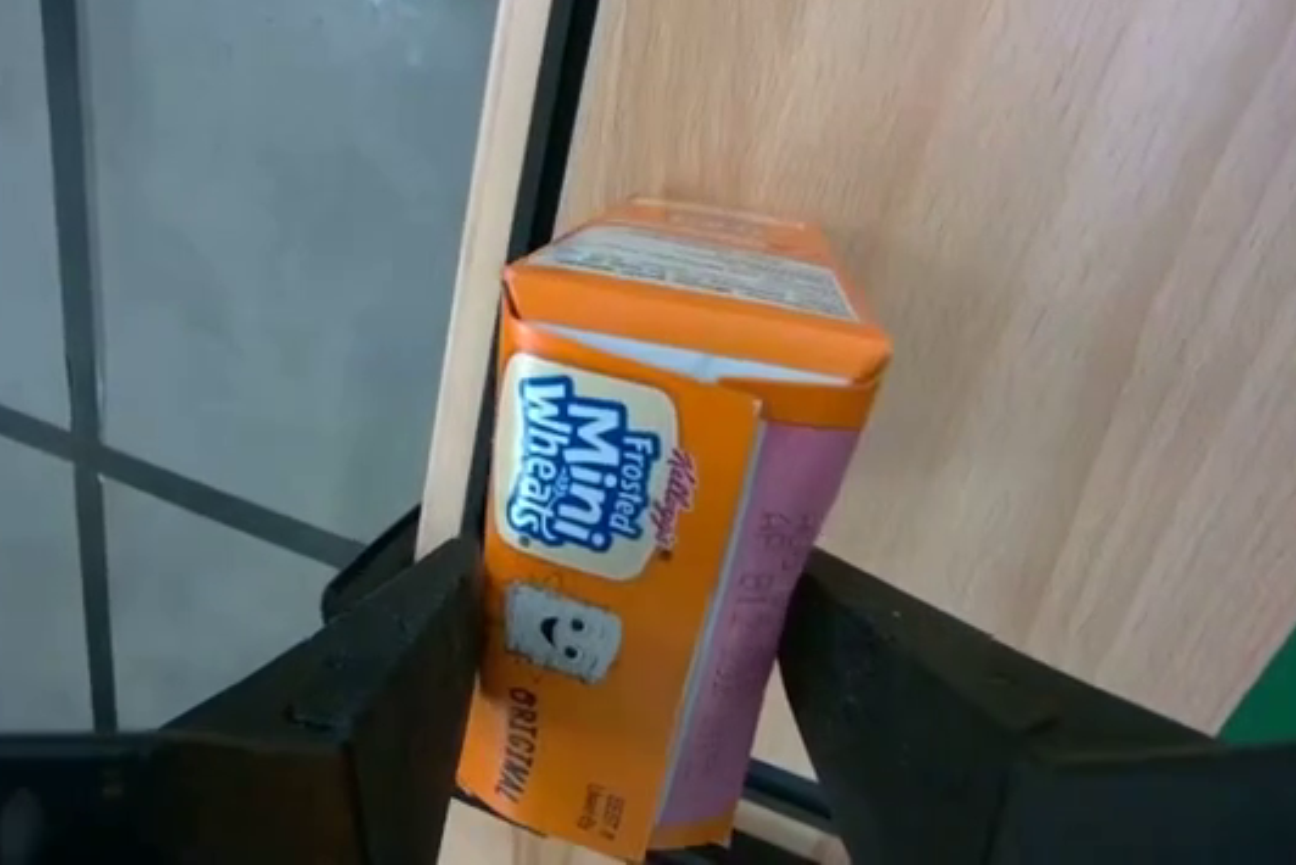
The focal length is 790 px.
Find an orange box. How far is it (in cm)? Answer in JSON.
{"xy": [697, 349], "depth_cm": 7.8}
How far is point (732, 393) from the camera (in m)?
0.077
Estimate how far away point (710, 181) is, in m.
0.188
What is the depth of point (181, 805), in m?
0.036
